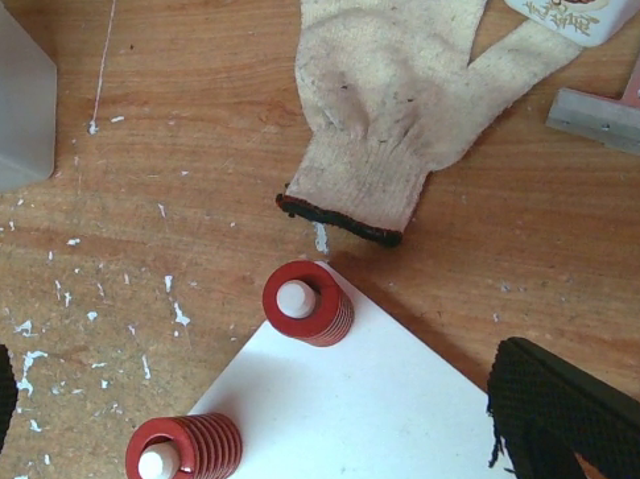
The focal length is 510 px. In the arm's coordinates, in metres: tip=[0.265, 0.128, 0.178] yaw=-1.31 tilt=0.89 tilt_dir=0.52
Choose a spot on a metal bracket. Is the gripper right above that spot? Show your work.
Metal bracket: at (620, 111)
Where the gripper would land: (357, 380)
Error right in the image: about 0.126 m
Error up in the image: about 0.110 m
Image right, in the arm's axes = (cos(yaw), sin(yaw)) = (cos(-1.31), sin(-1.31)) = (0.258, -0.966)
Image up, in the arm's axes = (-sin(yaw), cos(yaw)) = (0.966, 0.258)
Move = error right * image right + error up * image up = 0.126 * (0.258, -0.966) + 0.110 * (0.966, 0.258) = (0.139, -0.093) m
New position = tip + move = (0.265, 0.128) + (0.139, -0.093) = (0.404, 0.035) m
Length of the move = sqrt(0.139^2 + (-0.093)^2) = 0.167 m
Lined up (within 0.02 m)? 0.167 >= 0.02, so no
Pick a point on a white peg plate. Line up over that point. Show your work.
White peg plate: at (383, 429)
Where the gripper would land: (357, 380)
Error right in the image: about 0.009 m
Error up in the image: about -0.020 m
Image right, in the arm's axes = (cos(yaw), sin(yaw)) = (cos(-1.31), sin(-1.31)) = (0.258, -0.966)
Image up, in the arm's axes = (-sin(yaw), cos(yaw)) = (0.966, 0.258)
Move = error right * image right + error up * image up = 0.009 * (0.258, -0.966) + (-0.020) * (0.966, 0.258) = (-0.017, -0.014) m
New position = tip + move = (0.265, 0.128) + (-0.017, -0.014) = (0.248, 0.114) m
Length of the move = sqrt((-0.017)^2 + (-0.014)^2) = 0.022 m
Already lined up (within 0.02 m)? 0.022 >= 0.02, so no
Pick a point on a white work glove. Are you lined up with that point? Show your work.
White work glove: at (409, 71)
Where the gripper would land: (357, 380)
Error right in the image: about 0.040 m
Error up in the image: about 0.156 m
Image right, in the arm's axes = (cos(yaw), sin(yaw)) = (cos(-1.31), sin(-1.31)) = (0.258, -0.966)
Image up, in the arm's axes = (-sin(yaw), cos(yaw)) = (0.966, 0.258)
Move = error right * image right + error up * image up = 0.040 * (0.258, -0.966) + 0.156 * (0.966, 0.258) = (0.161, 0.002) m
New position = tip + move = (0.265, 0.128) + (0.161, 0.002) = (0.426, 0.130) m
Length of the move = sqrt(0.161^2 + 0.002^2) = 0.161 m
Lined up (within 0.02 m)? 0.161 >= 0.02, so no
